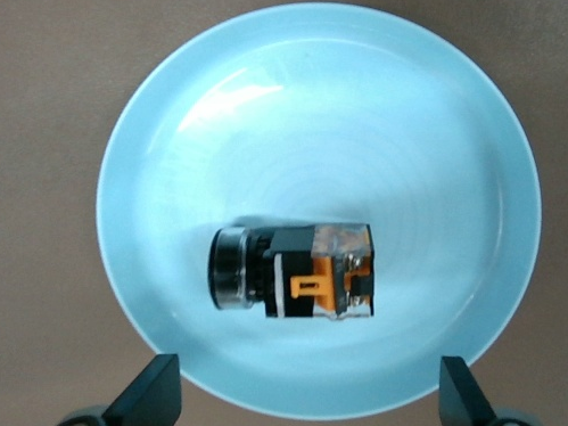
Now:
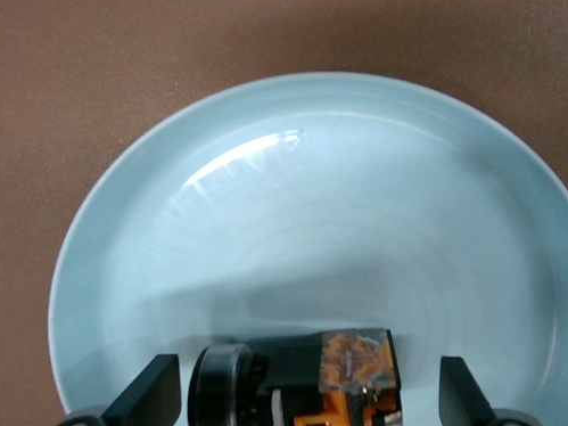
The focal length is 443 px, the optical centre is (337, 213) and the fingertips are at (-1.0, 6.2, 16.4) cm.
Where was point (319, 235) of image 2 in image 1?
[316, 143]
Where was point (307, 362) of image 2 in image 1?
[302, 236]
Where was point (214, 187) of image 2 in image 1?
[233, 98]
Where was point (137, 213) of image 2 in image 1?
[169, 117]
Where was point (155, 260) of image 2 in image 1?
[181, 157]
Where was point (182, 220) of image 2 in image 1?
[206, 125]
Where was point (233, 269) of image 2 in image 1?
[245, 168]
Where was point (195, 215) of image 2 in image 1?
[216, 121]
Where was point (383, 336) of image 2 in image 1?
[363, 228]
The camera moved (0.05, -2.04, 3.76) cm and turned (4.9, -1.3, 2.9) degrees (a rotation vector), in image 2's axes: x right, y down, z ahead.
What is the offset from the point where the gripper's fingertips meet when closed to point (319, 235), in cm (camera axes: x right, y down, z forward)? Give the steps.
Match in image 1: (316, 143)
Lens distortion: small
With the camera's turn undone = (316, 143) rotated by (-4.9, 1.3, -2.9) degrees = (324, 182)
Shift in y = 182 - 235 = -53 px
Pixels from centre = 182 - 213 = -31 px
Depth = (focal length * move down - pixels from centre * move ahead) / shift = (443 * (-2.04) - (-31) * 3.76) / (-53) = (-903.72 - (-116.56)) / (-53) = -787.16 / (-53) = 14.9 cm
Right of the camera = (x - centre x) * depth / focal length = (319 - 337) * 14.9 / 443 = -0.6 cm
Down from the camera = (y - centre y) * depth / focal length = (235 - 213) * 14.9 / 443 = 0.7 cm
Offset = (right, down, depth) - fingertips = (-0.6, 0.7, 14.9) - (-1.0, 6.2, 16.4) = (0.4, -5.5, -1.5) cm
Between the fingers? no
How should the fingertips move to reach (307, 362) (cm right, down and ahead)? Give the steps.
Match in image 1: (302, 236)
Lens distortion: small
With the camera's turn undone = (302, 236) rotated by (-4.9, 1.3, -2.9) degrees = (314, 276)
Shift in y = 276 - 362 = -86 px
Pixels from centre = 276 - 213 = 63 px
Depth = (focal length * move down - pixels from centre * move ahead) / shift = (443 * (-2.04) - 63 * 3.76) / (-86) = (-903.72 - 236.88) / (-86) = -1140.6 / (-86) = 13.3 cm
Right of the camera = (x - centre x) * depth / focal length = (307 - 337) * 13.3 / 443 = -0.9 cm
Down from the camera = (y - centre y) * depth / focal length = (362 - 213) * 13.3 / 443 = 4.5 cm
Offset = (right, down, depth) - fingertips = (-0.9, 4.5, 13.3) - (-1.0, 6.2, 16.4) = (0.1, -1.7, -3.1) cm
Between the fingers? no
